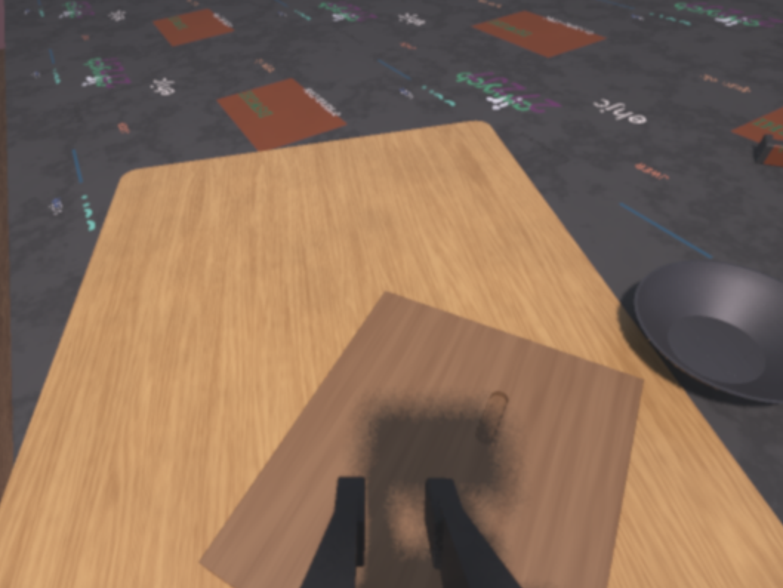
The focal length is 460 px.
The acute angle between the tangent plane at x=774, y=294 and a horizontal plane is 48 deg.
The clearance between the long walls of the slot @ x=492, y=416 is 0.4 inches.
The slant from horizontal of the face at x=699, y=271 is 49 deg.
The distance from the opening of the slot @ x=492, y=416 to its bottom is 0.2 inches.
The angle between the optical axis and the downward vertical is 43 deg.
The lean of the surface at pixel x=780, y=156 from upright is 0 deg.
